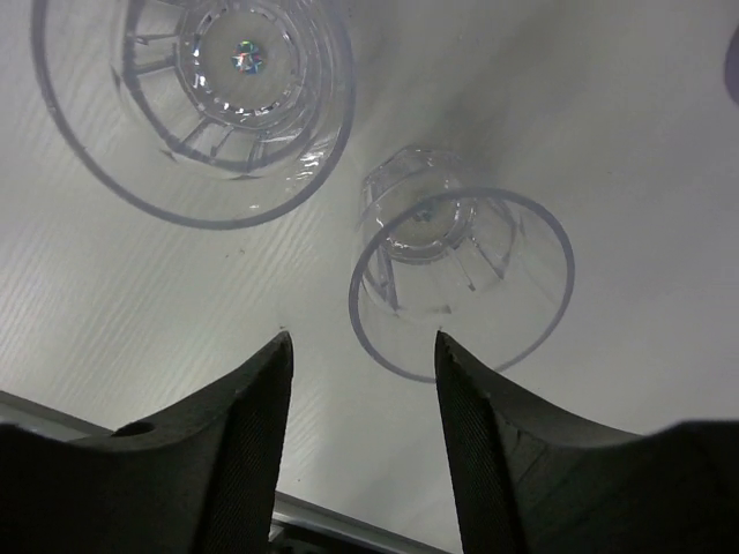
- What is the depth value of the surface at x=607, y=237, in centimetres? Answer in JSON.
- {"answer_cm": 26.0}
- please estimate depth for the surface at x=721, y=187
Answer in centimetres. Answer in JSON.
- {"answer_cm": 25.0}
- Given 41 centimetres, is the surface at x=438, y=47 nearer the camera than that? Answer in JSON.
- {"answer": true}
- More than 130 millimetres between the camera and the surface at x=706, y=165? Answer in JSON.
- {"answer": true}
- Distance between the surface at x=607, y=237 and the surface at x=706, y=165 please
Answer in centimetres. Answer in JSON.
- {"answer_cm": 6.1}
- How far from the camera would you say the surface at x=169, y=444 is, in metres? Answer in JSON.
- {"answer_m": 0.062}
